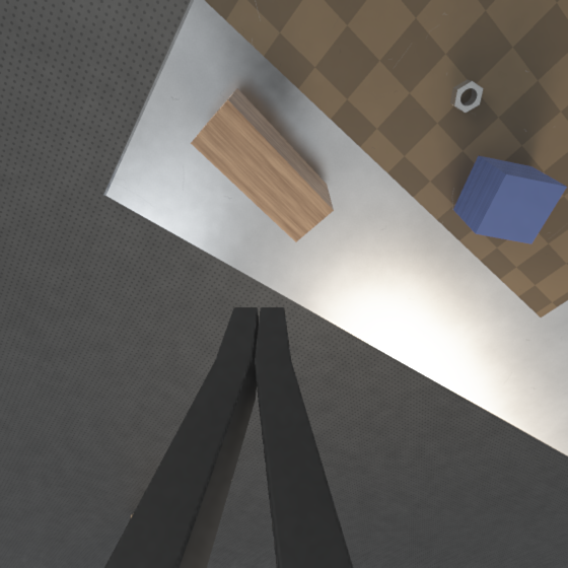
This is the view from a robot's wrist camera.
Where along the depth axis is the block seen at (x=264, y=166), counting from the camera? About 23.3 centimetres
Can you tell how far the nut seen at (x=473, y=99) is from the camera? About 25.2 centimetres
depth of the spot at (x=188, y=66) About 24.7 centimetres
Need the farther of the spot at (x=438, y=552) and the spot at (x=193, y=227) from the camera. The spot at (x=438, y=552)
